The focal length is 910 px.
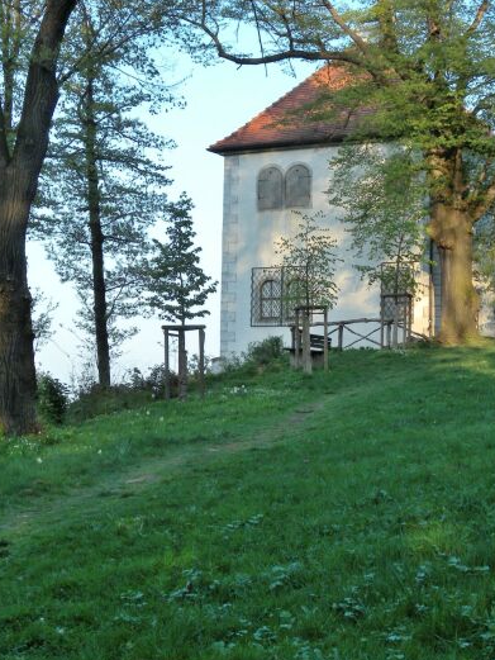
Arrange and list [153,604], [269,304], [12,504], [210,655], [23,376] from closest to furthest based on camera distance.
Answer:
[210,655]
[153,604]
[12,504]
[23,376]
[269,304]

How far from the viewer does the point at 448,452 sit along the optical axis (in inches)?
379

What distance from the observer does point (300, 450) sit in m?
11.8

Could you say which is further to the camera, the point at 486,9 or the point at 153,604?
the point at 486,9

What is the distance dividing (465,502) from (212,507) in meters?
2.67

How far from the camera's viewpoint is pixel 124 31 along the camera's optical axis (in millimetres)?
18130

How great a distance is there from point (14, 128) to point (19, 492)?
44.7 feet

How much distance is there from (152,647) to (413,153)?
2479 cm

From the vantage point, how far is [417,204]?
27231 millimetres

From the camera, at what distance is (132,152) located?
86.9ft

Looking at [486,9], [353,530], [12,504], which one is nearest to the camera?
[353,530]

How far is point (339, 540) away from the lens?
6.71 meters

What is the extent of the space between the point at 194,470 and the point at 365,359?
14232 millimetres

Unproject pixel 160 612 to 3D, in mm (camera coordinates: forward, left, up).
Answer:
(5639, 543, -1754)

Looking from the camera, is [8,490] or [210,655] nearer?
[210,655]

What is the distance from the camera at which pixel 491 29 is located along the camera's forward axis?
85.5 feet

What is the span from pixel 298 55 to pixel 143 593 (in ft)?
52.6

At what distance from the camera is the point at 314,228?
2990 cm

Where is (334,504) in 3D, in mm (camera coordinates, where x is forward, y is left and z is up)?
(7956, -763, -1526)

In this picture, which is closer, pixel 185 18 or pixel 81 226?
pixel 185 18

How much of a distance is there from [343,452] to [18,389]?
7050 mm

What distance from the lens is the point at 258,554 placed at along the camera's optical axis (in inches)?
263

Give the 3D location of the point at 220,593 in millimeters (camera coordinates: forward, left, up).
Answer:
(5904, 173, -1712)
